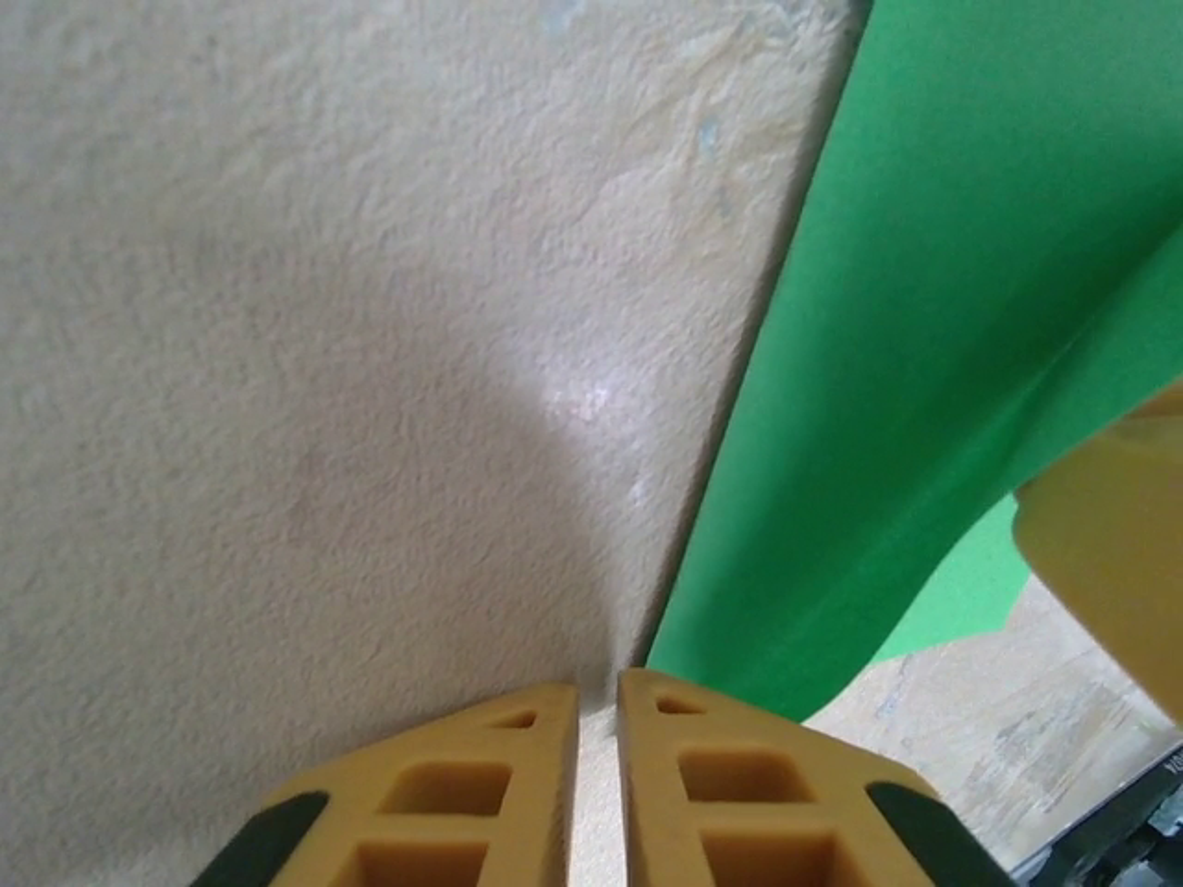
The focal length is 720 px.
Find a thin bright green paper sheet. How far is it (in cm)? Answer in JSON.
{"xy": [975, 309], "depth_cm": 8.8}
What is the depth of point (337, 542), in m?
0.064
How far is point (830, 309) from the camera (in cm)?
7.8
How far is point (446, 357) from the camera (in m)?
0.061
